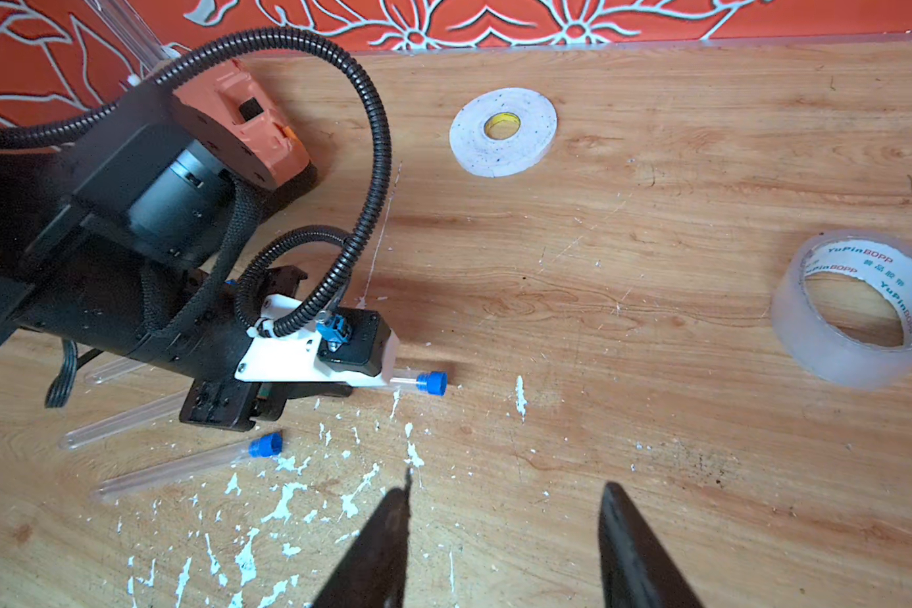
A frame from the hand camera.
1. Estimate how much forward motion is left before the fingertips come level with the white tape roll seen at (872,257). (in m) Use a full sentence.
Along the gripper's pointing direction, the white tape roll seen at (872,257) lies ahead of the fingertips by 0.226 m.
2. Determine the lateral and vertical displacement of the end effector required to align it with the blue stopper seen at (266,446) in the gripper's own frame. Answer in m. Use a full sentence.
To center the blue stopper seen at (266,446) on the tool axis, the gripper moves 0.190 m to the left and 0.191 m down.
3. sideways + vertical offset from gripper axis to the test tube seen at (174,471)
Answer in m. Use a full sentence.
Aligning the claw with the test tube seen at (174,471) in the gripper's frame takes 0.268 m to the left and 0.214 m down.
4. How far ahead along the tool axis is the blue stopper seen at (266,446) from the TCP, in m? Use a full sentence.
In the pointing direction, the distance still to close between the jaws and the blue stopper seen at (266,446) is 0.185 m.
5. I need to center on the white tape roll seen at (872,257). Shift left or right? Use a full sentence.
In the photo, the white tape roll seen at (872,257) is found to the right of the gripper.
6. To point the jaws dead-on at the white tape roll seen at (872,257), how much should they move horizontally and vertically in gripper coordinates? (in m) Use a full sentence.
Aligning the claw with the white tape roll seen at (872,257) in gripper coordinates takes 0.263 m to the right and 0.055 m down.
